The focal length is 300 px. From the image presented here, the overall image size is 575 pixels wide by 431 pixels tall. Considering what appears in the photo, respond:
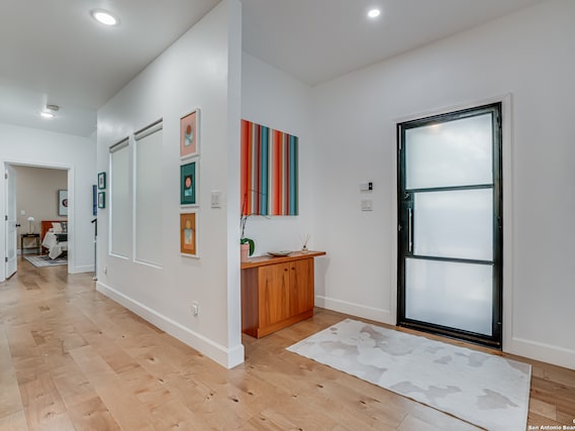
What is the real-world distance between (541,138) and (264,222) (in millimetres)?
2560

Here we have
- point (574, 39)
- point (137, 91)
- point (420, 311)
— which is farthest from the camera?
point (137, 91)

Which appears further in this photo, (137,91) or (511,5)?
(137,91)

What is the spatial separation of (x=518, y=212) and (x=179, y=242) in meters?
2.91

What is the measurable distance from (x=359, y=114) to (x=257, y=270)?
6.85 feet

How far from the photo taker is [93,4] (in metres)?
2.40

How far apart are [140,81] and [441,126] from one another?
3.26m

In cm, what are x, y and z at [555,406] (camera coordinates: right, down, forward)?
(157, 112, 176)

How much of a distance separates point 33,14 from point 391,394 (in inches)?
154

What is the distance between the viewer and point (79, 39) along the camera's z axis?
2.86 m

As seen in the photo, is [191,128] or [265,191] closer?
[191,128]

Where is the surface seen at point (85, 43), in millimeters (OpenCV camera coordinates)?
(-1918, -1631, 2925)

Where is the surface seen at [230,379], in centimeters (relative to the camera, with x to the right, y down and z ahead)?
(-39, 113, 212)

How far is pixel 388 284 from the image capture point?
3.19 metres

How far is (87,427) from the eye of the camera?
5.35ft

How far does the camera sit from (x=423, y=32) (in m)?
2.76

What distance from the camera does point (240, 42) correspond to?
7.74 feet

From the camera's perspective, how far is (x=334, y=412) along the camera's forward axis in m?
1.73

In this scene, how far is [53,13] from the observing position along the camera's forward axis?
2498mm

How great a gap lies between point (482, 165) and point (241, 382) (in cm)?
263

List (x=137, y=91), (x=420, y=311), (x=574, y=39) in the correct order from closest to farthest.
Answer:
(x=574, y=39) → (x=420, y=311) → (x=137, y=91)

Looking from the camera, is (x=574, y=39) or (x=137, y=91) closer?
(x=574, y=39)

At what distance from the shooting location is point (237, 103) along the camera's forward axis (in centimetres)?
237
